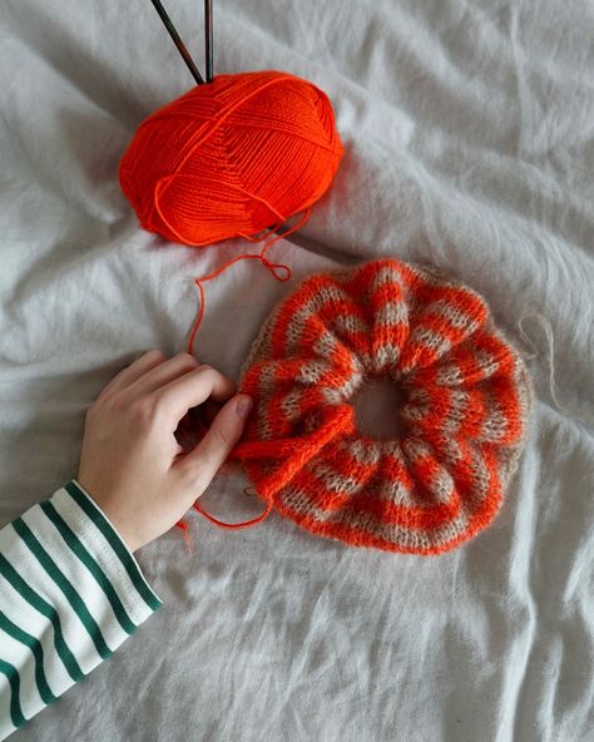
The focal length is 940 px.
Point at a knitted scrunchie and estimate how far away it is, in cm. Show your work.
Location: (432, 410)
Edges: (310, 277), (460, 543)
Apparent size = √((460 - 310)² + (543 - 277)²) = 305 px
Physical size ≈ 16.2 cm
Distance = focal length · physical size / apparent size = 940 · 16.2 / 305 = 49.9 cm
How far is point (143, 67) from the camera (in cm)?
53.9
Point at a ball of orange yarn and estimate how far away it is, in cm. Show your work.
Location: (232, 157)
Edges: (129, 197), (332, 119)
Apparent size = √((332 - 129)² + (197 - 119)²) = 217 px
Physical size ≈ 11.4 cm
Distance = focal length · physical size / apparent size = 940 · 11.4 / 217 = 49.4 cm
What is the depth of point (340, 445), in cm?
49.6
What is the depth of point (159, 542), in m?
0.508
